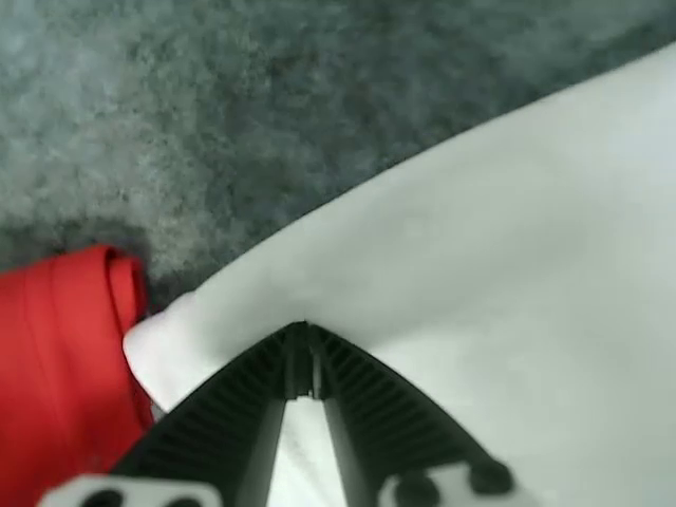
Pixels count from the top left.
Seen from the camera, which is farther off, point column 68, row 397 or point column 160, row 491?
Point column 68, row 397.

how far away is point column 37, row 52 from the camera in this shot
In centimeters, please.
10.7 cm.

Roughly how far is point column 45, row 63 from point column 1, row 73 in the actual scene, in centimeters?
1.1 cm.

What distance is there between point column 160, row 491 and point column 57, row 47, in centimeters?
9.6 cm.

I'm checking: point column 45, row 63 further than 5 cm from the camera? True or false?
True.

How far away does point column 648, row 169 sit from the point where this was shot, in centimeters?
11.0 cm.

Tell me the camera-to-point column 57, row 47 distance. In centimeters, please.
10.6 cm.

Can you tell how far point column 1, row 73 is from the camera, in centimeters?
10.8 cm.

